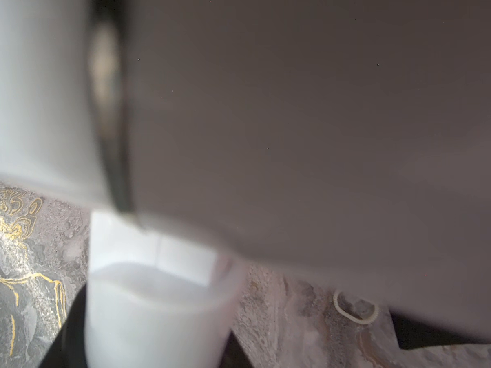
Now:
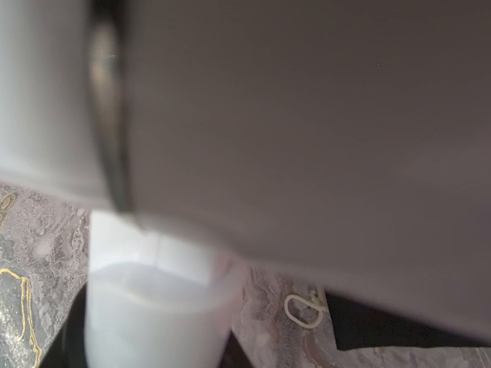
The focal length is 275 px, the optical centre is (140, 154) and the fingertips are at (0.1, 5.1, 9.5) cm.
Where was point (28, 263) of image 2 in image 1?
[59, 266]
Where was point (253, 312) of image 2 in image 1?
[299, 308]
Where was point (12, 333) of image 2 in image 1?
[50, 337]
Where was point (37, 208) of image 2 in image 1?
[64, 211]
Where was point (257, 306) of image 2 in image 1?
[303, 302]
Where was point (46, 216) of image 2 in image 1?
[74, 218]
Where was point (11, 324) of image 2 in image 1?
[48, 328]
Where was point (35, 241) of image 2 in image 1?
[64, 244]
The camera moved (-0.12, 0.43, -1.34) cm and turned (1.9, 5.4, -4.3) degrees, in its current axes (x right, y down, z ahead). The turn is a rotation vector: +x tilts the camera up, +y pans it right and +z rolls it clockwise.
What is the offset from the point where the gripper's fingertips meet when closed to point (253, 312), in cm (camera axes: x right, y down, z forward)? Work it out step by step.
Same point in image 1: (299, 308)
Lens distortion: small, but non-square pixels can throw off triangulation
Depth: about 28.5 cm
Right of the camera: about 11.7 cm
Down from the camera: about 15.3 cm
Offset = (right, down, depth) - fingertips = (11.7, 15.3, 28.5) - (0.1, 5.1, 9.5) = (11.6, 10.2, 19.0) cm
Would the fingertips close on that exact spot? no
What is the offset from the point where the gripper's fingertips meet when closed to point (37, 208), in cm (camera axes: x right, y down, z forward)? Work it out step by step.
Same point in image 1: (64, 211)
Lens distortion: small
Without the rotation = (64, 211) rotated by (-1.9, -5.4, 4.3) degrees = (30, 215)
Disparity in x = 30 - 37 = -7 px, too small to triangulate
Depth: about 27.9 cm
Right of the camera: about -10.5 cm
Down from the camera: about 5.2 cm
Offset = (right, down, depth) - fingertips = (-10.5, 5.2, 27.9) - (0.1, 5.1, 9.5) = (-10.6, 0.1, 18.4) cm
Would the fingertips close on that exact spot? no
